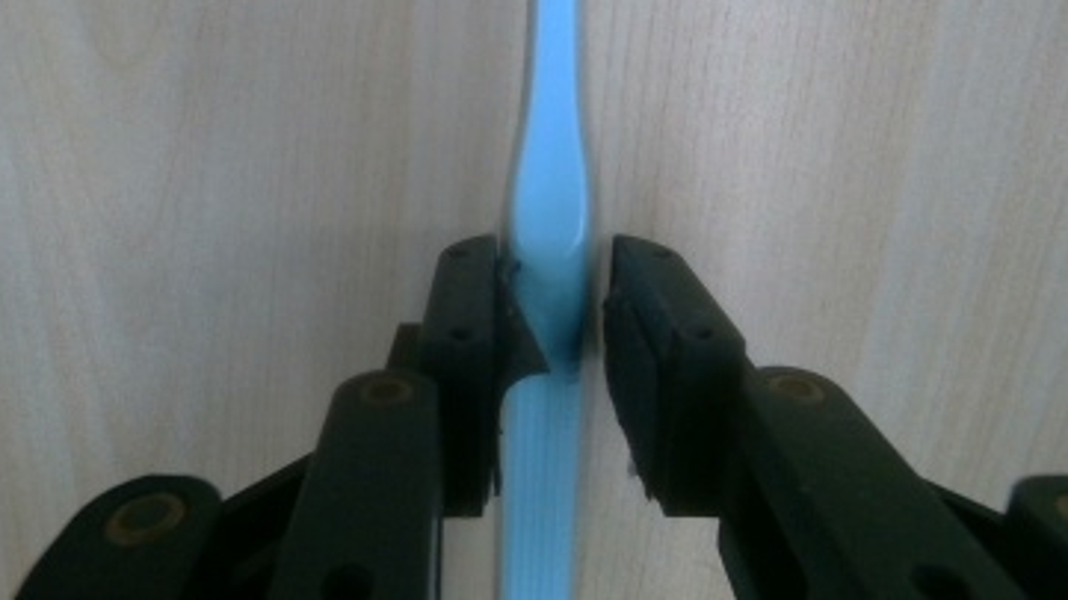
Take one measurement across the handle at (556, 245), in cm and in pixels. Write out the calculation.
True span ≈ 1.1 cm
Edge pixels: (511, 244), (588, 247)
Span in pixels = √((588 − 511)² + (247 − 244)²) = 77 px
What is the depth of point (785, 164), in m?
0.110
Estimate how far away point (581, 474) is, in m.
0.117
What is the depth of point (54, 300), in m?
0.120
